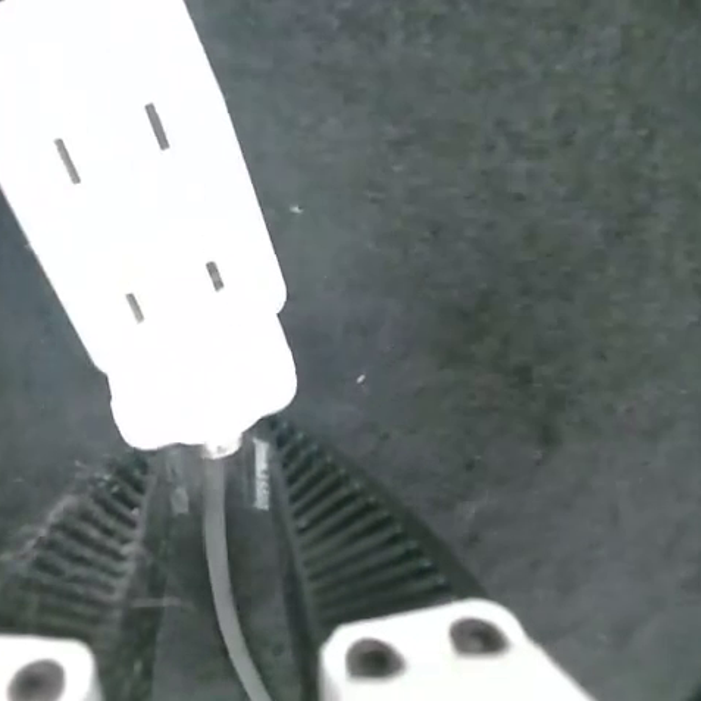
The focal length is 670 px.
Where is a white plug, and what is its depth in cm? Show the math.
Pixel: (93, 97)
Edges: (36, 254), (244, 169)
Apparent size = sqrt((244 - 36)^2 + (254 - 169)^2) = 225 px
Actual size ≈ 3.0 cm
Distance = focal length * actual size / apparent size = 670 * 3.0 / 225 = 8.9 cm
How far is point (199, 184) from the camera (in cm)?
8.9
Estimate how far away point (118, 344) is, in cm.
9.3
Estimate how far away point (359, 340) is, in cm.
11.8
